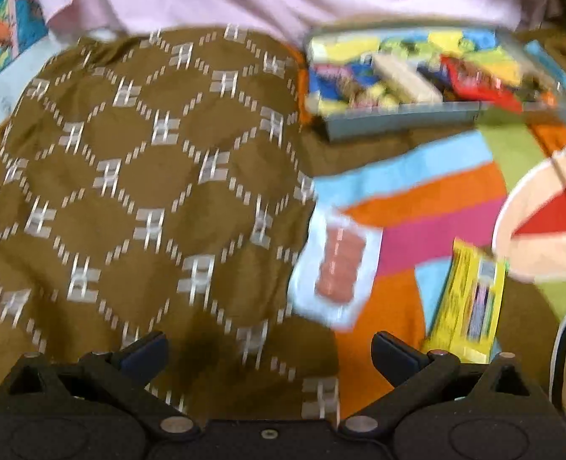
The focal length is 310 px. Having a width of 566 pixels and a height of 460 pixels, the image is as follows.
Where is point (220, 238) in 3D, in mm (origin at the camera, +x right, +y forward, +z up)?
(-46, 232, -6)

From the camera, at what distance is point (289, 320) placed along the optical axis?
0.224 m

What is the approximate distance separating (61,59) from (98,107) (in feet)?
0.462

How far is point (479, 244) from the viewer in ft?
0.816

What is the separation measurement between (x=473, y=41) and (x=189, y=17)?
0.467 m

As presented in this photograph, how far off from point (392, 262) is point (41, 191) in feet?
1.052

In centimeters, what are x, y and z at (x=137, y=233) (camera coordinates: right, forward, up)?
(-12.3, 24.7, -0.1)

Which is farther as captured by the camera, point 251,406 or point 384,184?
point 384,184

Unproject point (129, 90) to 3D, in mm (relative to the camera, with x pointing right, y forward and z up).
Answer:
(-161, 285, 154)

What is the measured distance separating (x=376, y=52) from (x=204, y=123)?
0.316m

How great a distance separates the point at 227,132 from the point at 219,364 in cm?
19.6

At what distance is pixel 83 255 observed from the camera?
223 mm

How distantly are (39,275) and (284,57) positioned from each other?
0.355 metres

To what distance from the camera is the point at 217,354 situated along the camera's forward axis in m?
0.203

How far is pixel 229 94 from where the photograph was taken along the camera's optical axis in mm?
288

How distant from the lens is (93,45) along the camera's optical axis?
30.1 cm

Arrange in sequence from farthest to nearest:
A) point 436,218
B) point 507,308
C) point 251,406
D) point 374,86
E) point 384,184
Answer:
1. point 374,86
2. point 384,184
3. point 436,218
4. point 507,308
5. point 251,406

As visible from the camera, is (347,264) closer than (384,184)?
Yes

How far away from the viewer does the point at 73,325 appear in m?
0.186

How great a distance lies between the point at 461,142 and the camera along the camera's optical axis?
0.952 feet

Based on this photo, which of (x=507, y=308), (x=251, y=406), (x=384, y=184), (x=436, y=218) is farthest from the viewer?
(x=384, y=184)

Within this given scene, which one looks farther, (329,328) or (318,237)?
(318,237)

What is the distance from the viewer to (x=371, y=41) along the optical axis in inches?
17.22
